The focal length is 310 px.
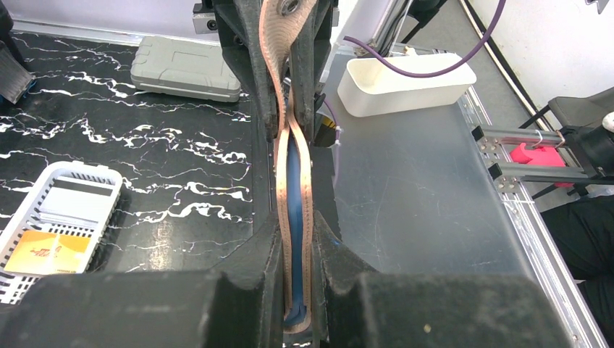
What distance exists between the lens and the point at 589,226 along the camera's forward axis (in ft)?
2.624

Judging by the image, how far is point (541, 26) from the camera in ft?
7.413

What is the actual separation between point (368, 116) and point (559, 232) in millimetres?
612

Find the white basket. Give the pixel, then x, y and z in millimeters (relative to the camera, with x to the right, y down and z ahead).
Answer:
(44, 190), at (-363, 19, 437)

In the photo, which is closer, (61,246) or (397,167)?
(61,246)

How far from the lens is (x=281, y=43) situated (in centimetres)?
10.9

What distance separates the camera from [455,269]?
0.564 metres

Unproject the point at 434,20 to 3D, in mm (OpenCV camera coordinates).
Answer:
(1160, -1357, 2696)

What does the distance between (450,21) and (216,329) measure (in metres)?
3.336

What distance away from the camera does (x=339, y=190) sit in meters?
0.592

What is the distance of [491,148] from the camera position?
75.6cm

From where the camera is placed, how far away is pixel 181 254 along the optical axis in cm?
46.7

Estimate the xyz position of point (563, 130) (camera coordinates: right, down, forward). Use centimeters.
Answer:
(69.8, -12.3, 82.1)

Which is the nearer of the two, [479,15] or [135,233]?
[135,233]

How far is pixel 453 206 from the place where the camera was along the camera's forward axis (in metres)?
0.639

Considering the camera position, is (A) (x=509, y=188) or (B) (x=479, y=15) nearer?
(A) (x=509, y=188)

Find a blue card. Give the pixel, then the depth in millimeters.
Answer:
(293, 206), 103 millimeters

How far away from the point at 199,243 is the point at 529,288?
0.493 meters

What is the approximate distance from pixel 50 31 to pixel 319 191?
632mm
